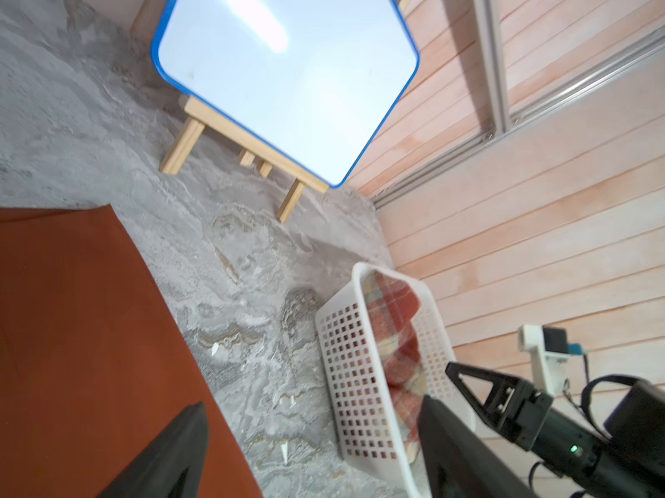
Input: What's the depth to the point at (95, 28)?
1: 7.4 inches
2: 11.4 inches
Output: 2
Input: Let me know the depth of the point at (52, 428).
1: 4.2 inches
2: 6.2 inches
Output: 2
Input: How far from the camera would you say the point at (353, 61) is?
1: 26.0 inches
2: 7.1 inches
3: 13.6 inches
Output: 3
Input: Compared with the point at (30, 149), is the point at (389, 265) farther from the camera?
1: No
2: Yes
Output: 2
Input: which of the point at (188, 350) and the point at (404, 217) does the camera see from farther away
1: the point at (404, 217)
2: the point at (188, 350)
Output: 1
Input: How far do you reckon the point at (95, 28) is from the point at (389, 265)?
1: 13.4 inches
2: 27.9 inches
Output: 2
